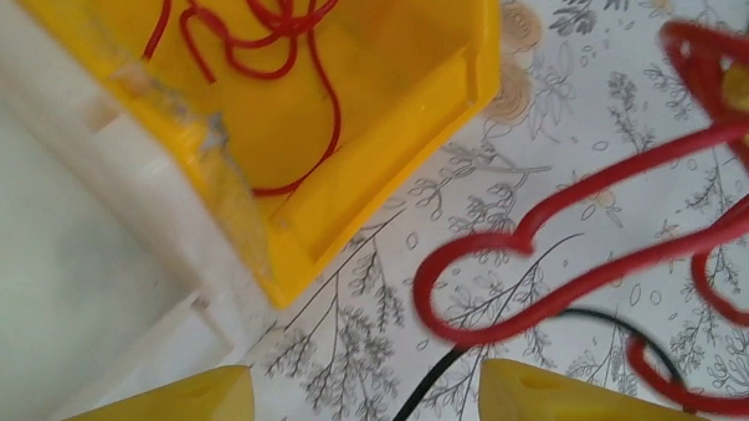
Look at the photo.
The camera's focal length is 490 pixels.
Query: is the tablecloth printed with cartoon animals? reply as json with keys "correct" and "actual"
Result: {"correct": false, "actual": "it's printed with plants and flowers"}
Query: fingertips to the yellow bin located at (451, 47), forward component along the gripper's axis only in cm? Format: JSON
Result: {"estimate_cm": 11.6}
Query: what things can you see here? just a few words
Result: yellow bin, white bin, red cords, black cable, patterned cloth, yellow gripper tips
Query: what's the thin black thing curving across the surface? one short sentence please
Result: it looks like a black cable or cord.
